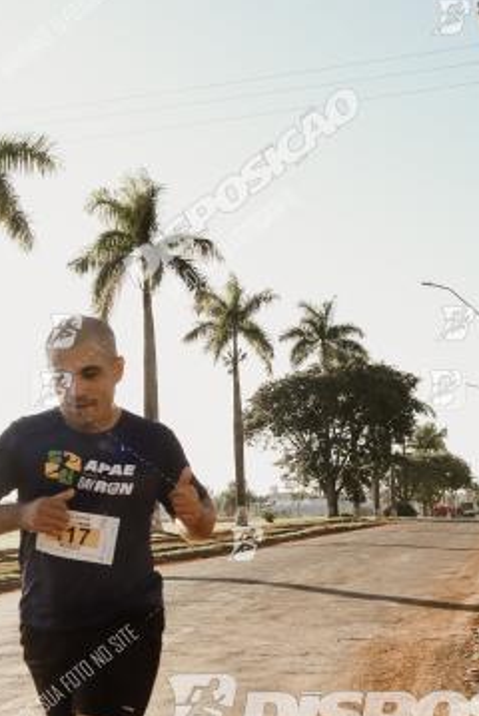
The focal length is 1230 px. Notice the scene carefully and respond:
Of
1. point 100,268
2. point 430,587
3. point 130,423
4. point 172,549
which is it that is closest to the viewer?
point 130,423

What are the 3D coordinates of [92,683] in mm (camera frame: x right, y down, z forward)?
(-454, 1010, 3718)

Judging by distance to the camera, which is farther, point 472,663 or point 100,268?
point 100,268

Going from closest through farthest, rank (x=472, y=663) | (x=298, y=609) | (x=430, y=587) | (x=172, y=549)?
(x=472, y=663)
(x=298, y=609)
(x=430, y=587)
(x=172, y=549)

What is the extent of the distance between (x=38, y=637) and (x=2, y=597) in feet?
51.1

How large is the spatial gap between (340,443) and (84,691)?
76288 millimetres

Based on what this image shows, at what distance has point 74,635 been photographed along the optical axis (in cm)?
381

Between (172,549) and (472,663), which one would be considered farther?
(172,549)

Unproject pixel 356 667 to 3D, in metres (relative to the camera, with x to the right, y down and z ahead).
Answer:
(0.99, 2.64, 10.34)

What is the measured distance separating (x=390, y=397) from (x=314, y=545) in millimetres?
43970

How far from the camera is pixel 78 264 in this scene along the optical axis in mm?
39363

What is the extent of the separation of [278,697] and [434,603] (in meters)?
8.00

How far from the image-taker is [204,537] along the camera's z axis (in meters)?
4.31

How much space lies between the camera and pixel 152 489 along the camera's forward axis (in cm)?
400

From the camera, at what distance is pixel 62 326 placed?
3958 millimetres

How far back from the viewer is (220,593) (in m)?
18.0

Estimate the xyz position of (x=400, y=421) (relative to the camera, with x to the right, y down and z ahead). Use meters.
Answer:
(10.18, 4.15, 78.85)

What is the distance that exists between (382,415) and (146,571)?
74.4 metres

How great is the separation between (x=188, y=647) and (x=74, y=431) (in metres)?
7.95

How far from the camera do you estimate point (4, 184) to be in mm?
32534

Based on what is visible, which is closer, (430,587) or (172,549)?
(430,587)

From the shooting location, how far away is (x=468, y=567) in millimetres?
23957

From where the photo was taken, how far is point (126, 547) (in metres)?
3.92
